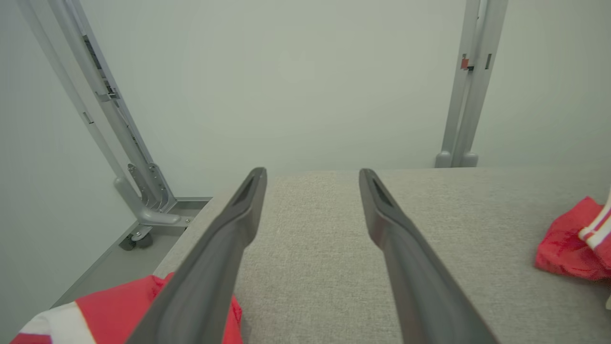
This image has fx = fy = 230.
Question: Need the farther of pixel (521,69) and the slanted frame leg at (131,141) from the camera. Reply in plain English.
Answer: Of pixel (521,69) and the slanted frame leg at (131,141), the one with the larger depth is the slanted frame leg at (131,141).

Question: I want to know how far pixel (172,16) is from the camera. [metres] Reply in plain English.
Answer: The range from the camera to pixel (172,16) is 0.577 m.

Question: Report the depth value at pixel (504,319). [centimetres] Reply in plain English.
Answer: Pixel (504,319) sits 18.8 cm from the camera.

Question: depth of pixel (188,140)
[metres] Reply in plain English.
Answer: The camera sees pixel (188,140) at a depth of 0.771 m.

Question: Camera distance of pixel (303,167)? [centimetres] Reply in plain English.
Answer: Pixel (303,167) sits 76.8 cm from the camera.

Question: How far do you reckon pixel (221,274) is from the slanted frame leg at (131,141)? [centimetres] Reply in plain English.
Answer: Taking depth into account, pixel (221,274) and the slanted frame leg at (131,141) are 93.3 cm apart.

